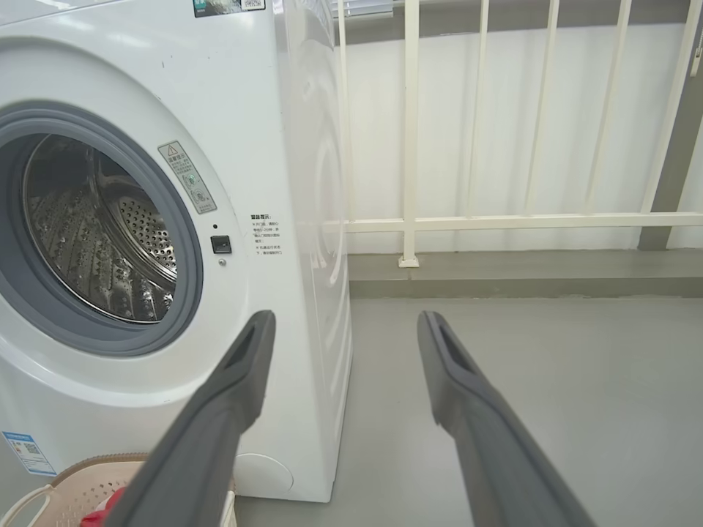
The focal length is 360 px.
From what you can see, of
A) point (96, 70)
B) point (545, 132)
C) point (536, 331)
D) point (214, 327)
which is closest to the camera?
point (96, 70)

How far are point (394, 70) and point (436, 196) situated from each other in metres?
0.442

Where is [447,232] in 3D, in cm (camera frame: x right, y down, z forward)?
(37.3, -12.0, 145.2)

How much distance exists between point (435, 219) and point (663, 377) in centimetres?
78.2

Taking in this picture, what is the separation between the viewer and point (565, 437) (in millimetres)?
700

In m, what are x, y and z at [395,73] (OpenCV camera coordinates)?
(0.141, -0.621, 1.234)

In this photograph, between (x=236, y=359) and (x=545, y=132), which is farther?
(x=545, y=132)

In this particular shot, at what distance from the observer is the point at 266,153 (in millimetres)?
368

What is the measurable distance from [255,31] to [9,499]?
0.914 m

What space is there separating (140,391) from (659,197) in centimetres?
168.9

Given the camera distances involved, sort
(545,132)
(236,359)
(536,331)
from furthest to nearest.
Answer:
(545,132) > (536,331) > (236,359)

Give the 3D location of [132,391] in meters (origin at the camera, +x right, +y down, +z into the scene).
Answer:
(-0.344, 0.200, 0.529)

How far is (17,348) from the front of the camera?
1.704 feet

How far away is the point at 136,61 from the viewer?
0.348 metres

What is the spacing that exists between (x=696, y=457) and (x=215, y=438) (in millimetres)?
930

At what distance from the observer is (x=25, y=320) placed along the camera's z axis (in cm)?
50.1

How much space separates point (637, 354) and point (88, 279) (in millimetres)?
1310

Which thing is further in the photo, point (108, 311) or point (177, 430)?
point (108, 311)

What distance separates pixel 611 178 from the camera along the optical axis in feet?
4.282

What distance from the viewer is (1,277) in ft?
1.561

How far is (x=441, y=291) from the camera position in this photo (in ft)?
4.167

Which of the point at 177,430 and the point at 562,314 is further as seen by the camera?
the point at 562,314

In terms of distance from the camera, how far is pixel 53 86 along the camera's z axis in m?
0.378
